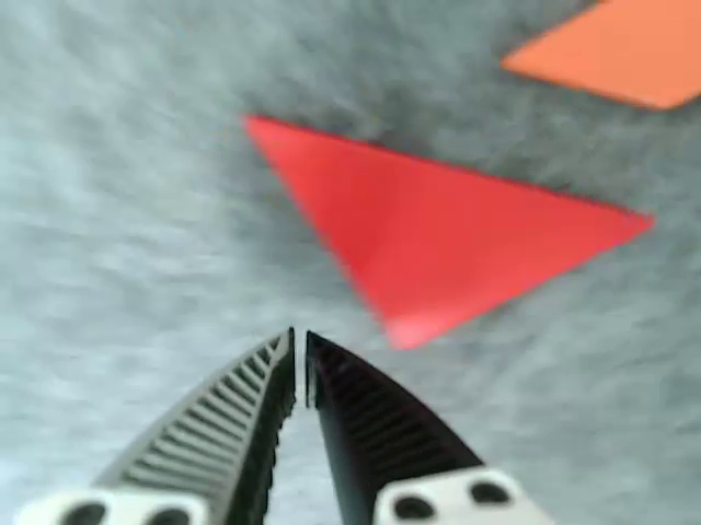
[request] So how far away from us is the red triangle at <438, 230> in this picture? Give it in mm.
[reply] 128 millimetres.
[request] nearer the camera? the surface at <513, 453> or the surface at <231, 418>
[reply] The surface at <231, 418>.
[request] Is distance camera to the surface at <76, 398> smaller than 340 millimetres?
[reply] Yes.
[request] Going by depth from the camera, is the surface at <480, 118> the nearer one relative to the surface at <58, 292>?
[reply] Yes.
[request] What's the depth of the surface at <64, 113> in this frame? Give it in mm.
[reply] 125 millimetres.
